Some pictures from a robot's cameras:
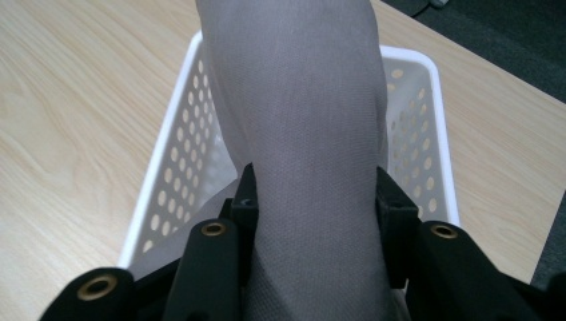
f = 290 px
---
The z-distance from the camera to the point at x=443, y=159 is 16.9 cm.
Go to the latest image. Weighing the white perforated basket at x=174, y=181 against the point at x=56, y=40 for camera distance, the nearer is the white perforated basket at x=174, y=181.
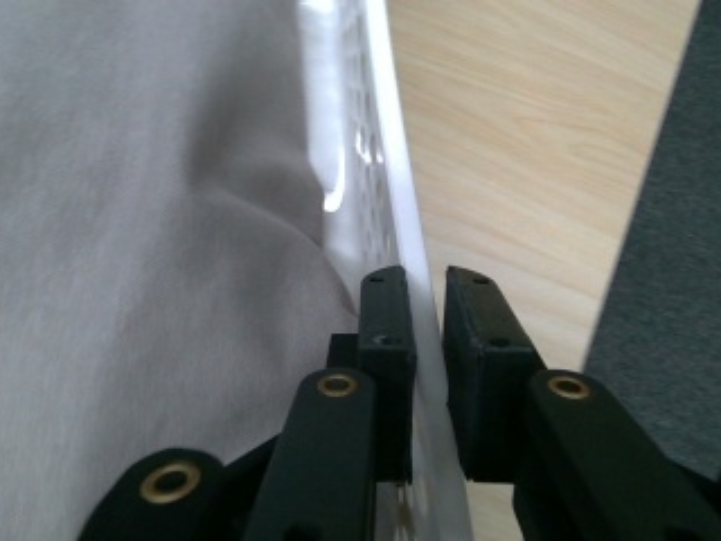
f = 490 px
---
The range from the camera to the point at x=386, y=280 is 9.6 cm.
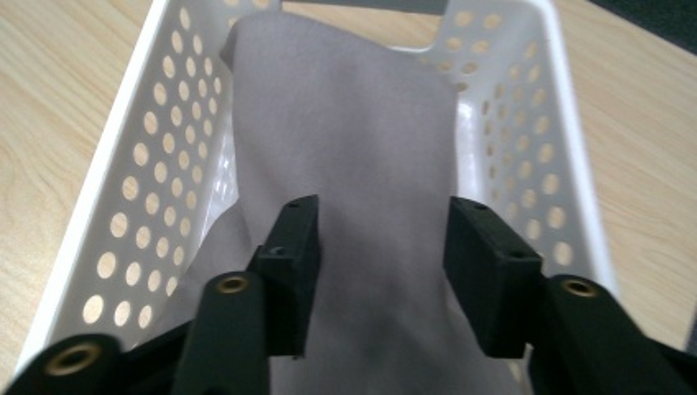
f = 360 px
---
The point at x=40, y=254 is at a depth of 17.6 cm.
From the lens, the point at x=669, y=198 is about 21.1 cm away.
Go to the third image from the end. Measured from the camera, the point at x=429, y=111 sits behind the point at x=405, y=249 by 11.6 cm.
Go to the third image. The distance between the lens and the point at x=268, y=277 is 7.1 cm.
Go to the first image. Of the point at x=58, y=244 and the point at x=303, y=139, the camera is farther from the point at x=58, y=244.
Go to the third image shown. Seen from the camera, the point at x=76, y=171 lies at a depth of 19.3 cm.
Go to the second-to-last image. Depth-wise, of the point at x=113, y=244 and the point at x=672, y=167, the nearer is the point at x=113, y=244.
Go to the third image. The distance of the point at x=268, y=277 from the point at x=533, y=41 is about 16.2 cm.
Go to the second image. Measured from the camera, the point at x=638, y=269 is 96.1 cm away.
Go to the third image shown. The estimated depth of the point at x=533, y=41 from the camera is 16.3 cm.
